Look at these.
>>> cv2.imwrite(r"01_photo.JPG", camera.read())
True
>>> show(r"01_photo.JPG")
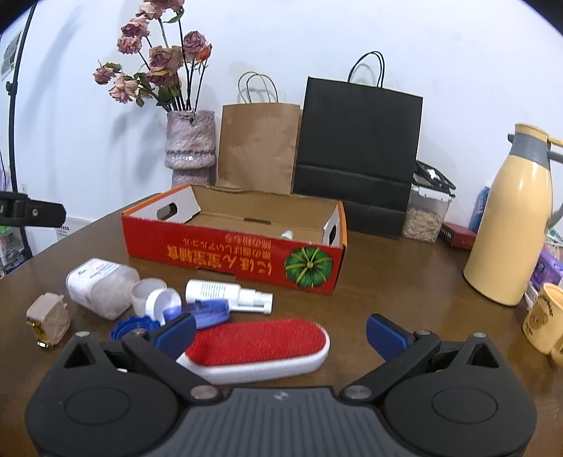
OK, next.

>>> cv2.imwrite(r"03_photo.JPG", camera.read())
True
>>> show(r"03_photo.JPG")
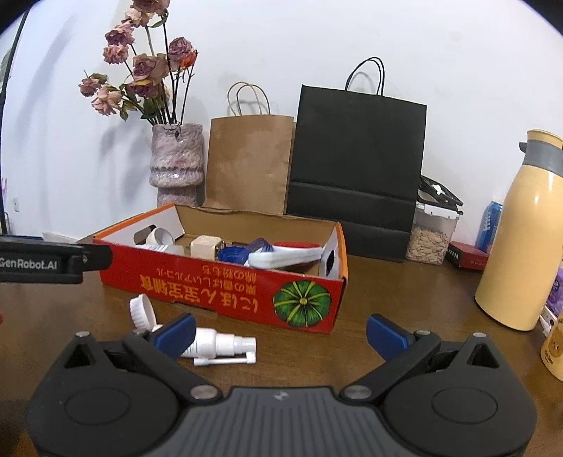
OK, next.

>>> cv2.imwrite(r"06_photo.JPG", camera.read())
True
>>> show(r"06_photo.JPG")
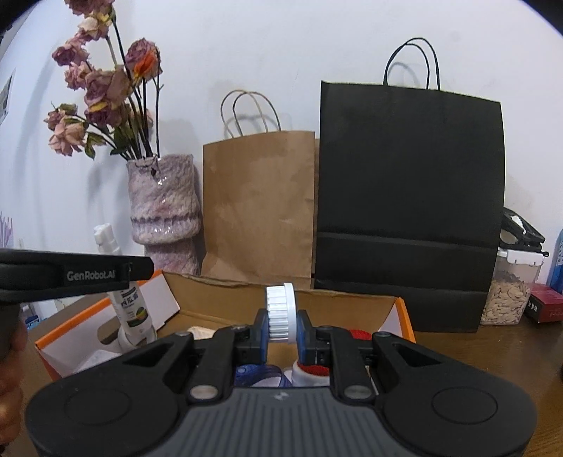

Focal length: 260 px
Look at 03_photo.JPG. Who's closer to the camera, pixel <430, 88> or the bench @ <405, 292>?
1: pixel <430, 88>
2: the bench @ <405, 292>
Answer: 2: the bench @ <405, 292>
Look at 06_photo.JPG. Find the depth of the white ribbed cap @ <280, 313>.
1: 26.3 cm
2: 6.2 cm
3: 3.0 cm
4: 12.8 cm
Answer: 4: 12.8 cm
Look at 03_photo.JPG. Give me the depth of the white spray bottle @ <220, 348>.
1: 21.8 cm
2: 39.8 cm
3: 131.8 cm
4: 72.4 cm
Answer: 1: 21.8 cm
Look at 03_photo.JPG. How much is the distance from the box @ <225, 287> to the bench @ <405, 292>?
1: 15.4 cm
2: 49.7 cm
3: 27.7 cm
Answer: 3: 27.7 cm
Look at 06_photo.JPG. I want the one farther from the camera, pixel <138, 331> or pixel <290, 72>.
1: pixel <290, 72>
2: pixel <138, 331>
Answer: 1: pixel <290, 72>
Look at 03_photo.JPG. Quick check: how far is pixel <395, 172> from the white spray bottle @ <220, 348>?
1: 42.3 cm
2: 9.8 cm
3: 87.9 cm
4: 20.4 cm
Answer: 1: 42.3 cm
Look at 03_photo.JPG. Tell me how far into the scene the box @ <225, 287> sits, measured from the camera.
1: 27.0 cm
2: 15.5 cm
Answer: 1: 27.0 cm
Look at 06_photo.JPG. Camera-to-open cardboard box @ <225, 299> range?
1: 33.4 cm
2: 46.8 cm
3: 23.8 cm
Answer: 1: 33.4 cm
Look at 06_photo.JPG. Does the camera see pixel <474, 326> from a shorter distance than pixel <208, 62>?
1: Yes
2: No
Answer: 1: Yes
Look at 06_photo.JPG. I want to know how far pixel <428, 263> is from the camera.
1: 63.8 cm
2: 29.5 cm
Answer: 2: 29.5 cm
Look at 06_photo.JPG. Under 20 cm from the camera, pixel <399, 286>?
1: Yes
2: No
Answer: 2: No
